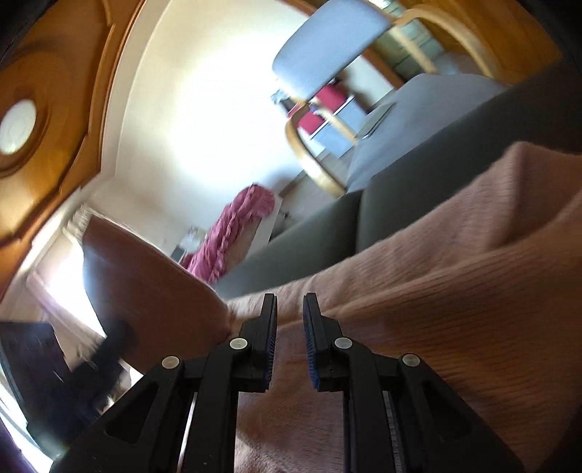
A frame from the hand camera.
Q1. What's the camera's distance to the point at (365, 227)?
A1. 20.9cm.

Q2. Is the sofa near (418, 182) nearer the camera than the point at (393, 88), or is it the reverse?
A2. The sofa near (418, 182).

